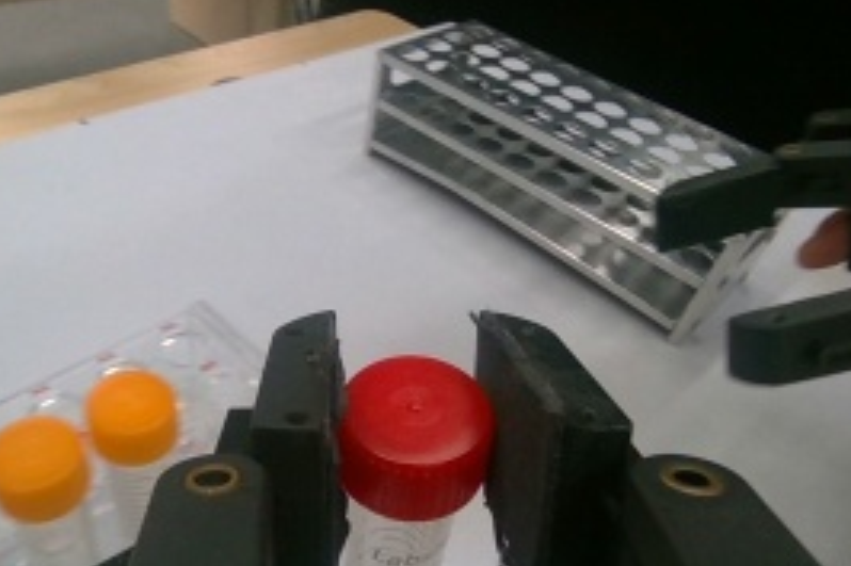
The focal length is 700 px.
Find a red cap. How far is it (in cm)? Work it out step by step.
Location: (417, 420)
Endpoints: (415, 356), (415, 519)
Apparent size = 519 - 356 = 163 px
Actual size ≈ 2.4 cm
Distance = focal length * actual size / apparent size = 700 * 2.4 / 163 = 10.3 cm
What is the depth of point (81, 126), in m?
0.469
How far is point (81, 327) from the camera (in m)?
0.340
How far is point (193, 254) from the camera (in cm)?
38.9
